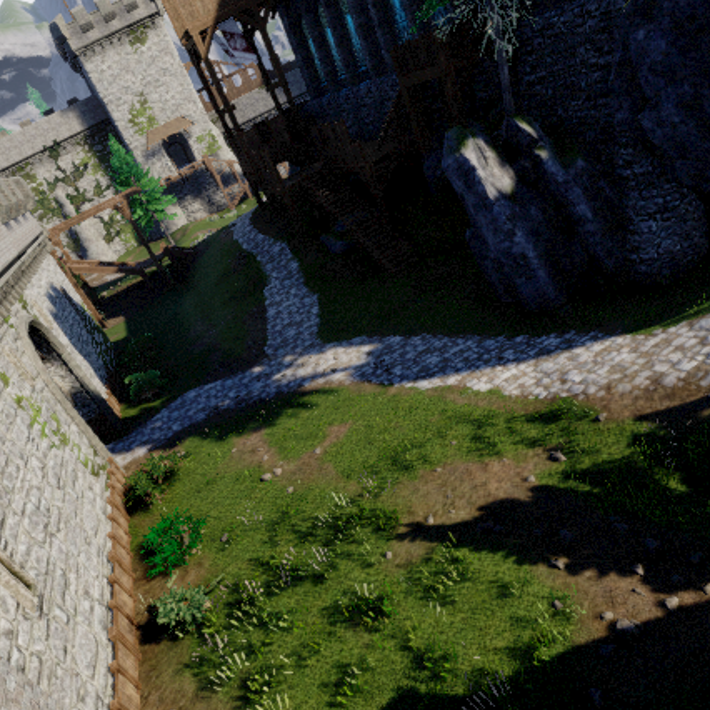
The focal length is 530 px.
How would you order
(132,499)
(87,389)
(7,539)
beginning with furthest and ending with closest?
(87,389) → (132,499) → (7,539)

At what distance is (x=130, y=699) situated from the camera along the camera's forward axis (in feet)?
35.5

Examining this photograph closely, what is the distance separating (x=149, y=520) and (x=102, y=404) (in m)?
8.72

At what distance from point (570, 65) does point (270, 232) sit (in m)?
20.1

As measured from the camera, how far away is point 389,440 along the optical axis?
53.0 feet

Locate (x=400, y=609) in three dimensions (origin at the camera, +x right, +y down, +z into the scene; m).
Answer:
(0.94, 5.35, 10.84)

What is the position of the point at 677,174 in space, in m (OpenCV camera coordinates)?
(8.80, -4.87, 15.75)

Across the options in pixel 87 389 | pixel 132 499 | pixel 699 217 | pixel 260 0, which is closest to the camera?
pixel 699 217

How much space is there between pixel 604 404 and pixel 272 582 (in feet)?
31.0

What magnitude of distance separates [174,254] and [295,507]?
3376 centimetres

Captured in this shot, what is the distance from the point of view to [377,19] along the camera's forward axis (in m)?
27.0

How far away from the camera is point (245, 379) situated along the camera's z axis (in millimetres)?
23672

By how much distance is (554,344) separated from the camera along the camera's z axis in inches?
679

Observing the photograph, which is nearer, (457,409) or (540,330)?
(457,409)

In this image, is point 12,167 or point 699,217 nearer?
point 699,217

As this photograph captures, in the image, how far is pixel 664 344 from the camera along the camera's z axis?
14.5 metres

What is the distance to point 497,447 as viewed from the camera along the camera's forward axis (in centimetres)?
1426

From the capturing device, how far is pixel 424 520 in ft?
42.3

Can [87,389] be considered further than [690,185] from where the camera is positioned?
Yes

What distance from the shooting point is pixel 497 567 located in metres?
10.9

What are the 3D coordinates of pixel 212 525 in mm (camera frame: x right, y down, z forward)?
(-4380, 5276, 15704)

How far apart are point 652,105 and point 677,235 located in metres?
4.29

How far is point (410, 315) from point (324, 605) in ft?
45.1
